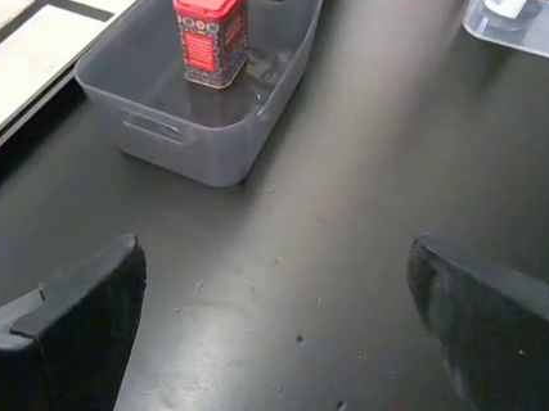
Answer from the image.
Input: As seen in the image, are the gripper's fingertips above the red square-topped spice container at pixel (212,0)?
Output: no
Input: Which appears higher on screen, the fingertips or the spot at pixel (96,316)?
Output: the fingertips
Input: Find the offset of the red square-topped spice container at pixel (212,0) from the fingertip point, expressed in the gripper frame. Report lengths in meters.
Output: 0.032 to the left, 0.081 up, 0.276 forward
